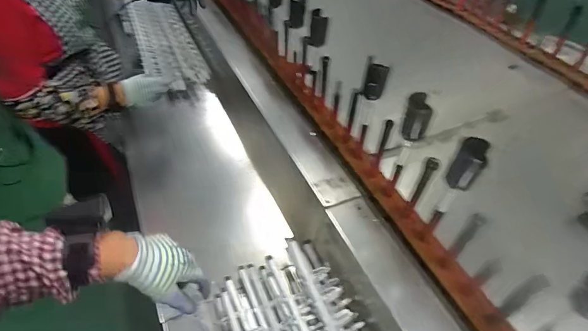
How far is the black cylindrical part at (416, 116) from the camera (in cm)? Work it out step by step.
Edge pixels: (423, 91), (411, 141)
Real size ≈ 7.9 cm
Size in pixels = √((423 − 411)² + (141 − 91)²) = 51 px
Focal length ≈ 370 px
Depth = focal length × real size ÷ size in pixels = 370 × 7.9 ÷ 51 = 57.3 cm
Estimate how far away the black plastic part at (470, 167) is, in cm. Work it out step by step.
Edge pixels: (482, 138), (455, 189)
Real size ≈ 7.7 cm
Size in pixels = √((482 − 455)² + (189 − 138)²) = 58 px
Depth = focal length × real size ÷ size in pixels = 370 × 7.7 ÷ 58 = 49.1 cm
